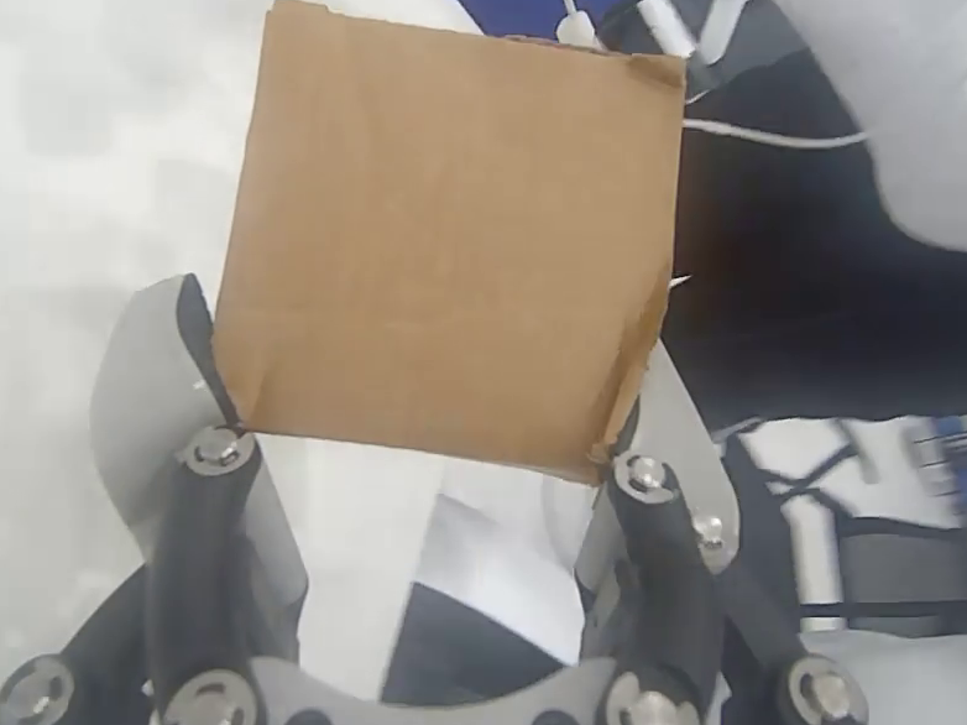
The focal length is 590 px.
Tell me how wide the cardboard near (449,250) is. roughly 7.5 cm
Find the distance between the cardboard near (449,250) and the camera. roughly 9.8 cm
